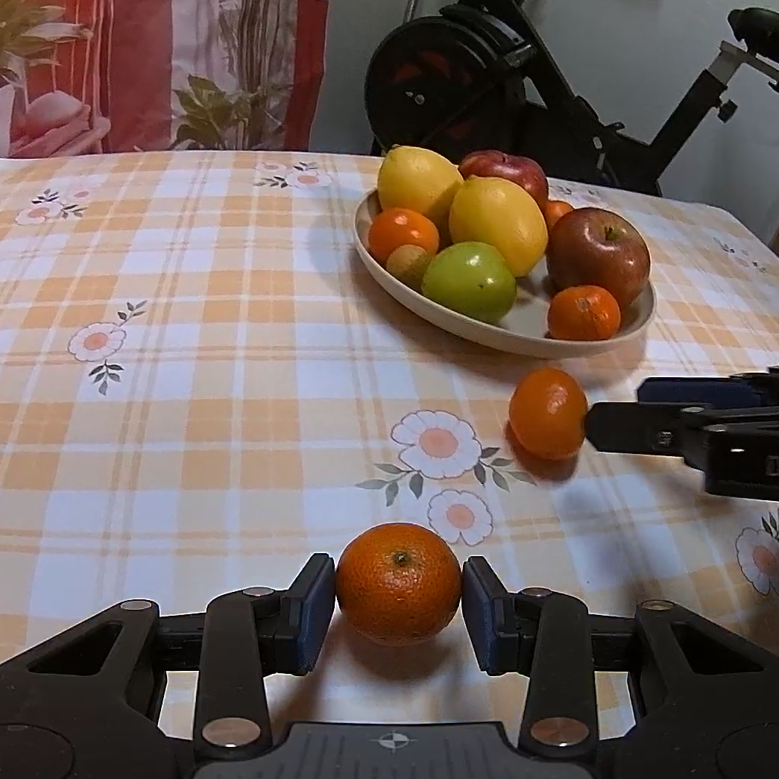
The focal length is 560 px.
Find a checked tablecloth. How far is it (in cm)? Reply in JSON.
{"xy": [107, 417], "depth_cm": 22.3}
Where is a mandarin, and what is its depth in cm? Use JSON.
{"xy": [398, 582], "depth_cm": 14.3}
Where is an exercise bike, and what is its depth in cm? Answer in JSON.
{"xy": [525, 73], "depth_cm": 108.8}
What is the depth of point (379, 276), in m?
0.28
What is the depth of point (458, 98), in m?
1.19
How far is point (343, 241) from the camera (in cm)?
34.4
